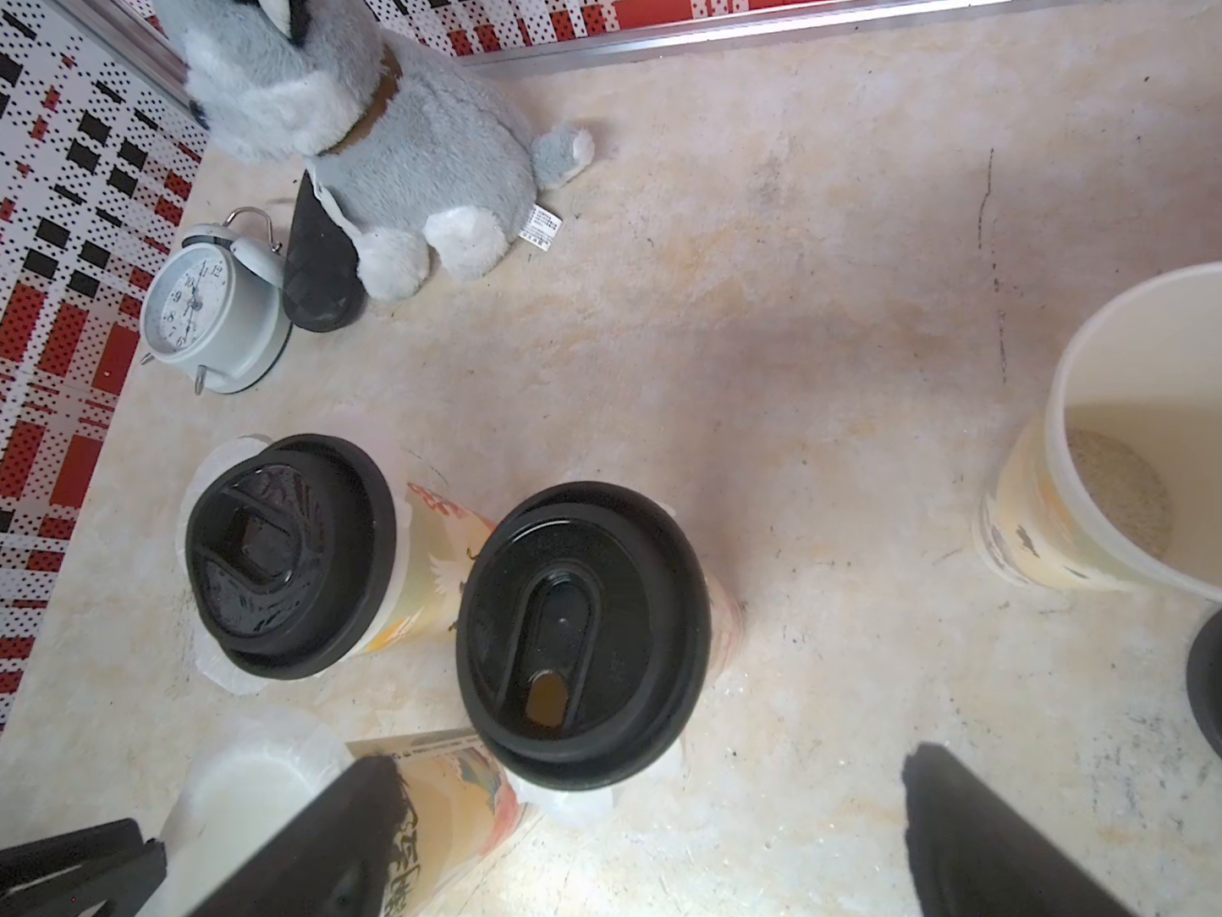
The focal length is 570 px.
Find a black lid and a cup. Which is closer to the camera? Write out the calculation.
Black lid: at (585, 617), depth ~ 17.5 cm
Cup: at (461, 818), depth ~ 26.3 cm
Compare the depths: 17.5 < 26.3
Closer: black lid
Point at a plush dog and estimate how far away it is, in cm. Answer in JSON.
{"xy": [427, 158], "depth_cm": 37.8}
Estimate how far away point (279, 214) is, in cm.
54.6
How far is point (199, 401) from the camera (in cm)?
52.6
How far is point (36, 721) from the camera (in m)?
0.495
